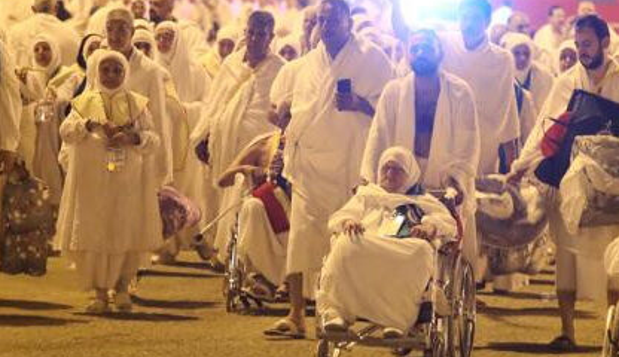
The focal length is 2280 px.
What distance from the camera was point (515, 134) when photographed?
1535 cm

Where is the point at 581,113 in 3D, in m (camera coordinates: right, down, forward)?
(1.55, -0.37, 13.04)

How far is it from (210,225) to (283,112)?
1.56 m

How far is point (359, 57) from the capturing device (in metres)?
13.7

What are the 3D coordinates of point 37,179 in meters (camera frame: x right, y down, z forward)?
(-1.90, 0.01, 16.00)

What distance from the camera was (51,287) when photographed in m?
15.7

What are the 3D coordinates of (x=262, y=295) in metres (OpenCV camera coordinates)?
(-0.30, 0.75, 14.60)

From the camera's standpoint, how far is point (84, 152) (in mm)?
14367

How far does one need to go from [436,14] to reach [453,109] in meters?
20.0

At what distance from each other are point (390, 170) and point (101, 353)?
1879 mm

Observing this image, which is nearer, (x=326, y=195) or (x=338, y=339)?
(x=338, y=339)

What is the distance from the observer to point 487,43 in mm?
15776

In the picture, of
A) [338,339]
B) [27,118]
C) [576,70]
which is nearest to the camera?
[338,339]

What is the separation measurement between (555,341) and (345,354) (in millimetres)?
1316

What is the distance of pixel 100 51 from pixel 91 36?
7.33 ft

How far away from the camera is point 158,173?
14906 mm

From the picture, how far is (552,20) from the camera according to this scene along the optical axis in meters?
32.2

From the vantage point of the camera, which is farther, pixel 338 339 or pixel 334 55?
pixel 334 55

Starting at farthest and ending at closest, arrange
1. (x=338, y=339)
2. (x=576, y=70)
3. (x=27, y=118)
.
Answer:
(x=27, y=118), (x=576, y=70), (x=338, y=339)

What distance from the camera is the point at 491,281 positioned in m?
16.4

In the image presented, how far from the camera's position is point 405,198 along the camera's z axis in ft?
38.4

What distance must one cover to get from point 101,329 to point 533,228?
8.64 feet
